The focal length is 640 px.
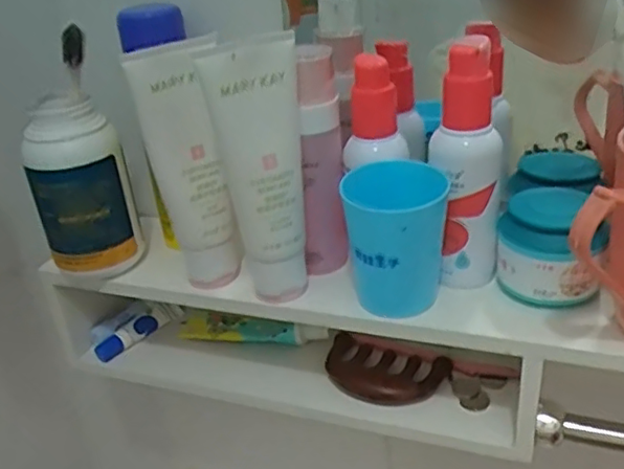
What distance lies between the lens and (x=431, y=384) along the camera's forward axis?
1.499ft

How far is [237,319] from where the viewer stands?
543 mm

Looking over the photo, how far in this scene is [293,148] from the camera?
389 mm

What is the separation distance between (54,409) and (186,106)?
19.58 inches

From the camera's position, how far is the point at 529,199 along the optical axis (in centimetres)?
38.4

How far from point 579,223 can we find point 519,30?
3.062ft

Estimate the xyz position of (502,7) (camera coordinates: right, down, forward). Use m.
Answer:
(0.328, -0.392, 1.100)

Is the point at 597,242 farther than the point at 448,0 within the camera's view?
No

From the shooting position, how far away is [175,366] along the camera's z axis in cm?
51.8

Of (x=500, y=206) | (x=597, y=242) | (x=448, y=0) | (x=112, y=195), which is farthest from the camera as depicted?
(x=448, y=0)

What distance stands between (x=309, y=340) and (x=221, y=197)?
0.503 feet

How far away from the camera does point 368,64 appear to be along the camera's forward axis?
388 mm

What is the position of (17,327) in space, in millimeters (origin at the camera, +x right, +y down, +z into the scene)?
(-300, 94, 649)

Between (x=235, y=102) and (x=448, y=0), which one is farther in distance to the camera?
(x=448, y=0)

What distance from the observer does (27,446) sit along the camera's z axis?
0.744m

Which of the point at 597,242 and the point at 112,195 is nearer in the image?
the point at 597,242

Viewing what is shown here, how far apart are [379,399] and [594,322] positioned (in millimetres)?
156

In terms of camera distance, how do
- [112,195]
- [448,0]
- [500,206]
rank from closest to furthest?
[500,206] → [112,195] → [448,0]

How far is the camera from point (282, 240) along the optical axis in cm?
39.6

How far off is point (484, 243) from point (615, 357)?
99 millimetres

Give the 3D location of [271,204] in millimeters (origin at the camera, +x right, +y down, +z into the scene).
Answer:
(-25, -18, 387)

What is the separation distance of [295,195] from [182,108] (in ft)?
0.295

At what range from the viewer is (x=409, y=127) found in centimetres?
43.5
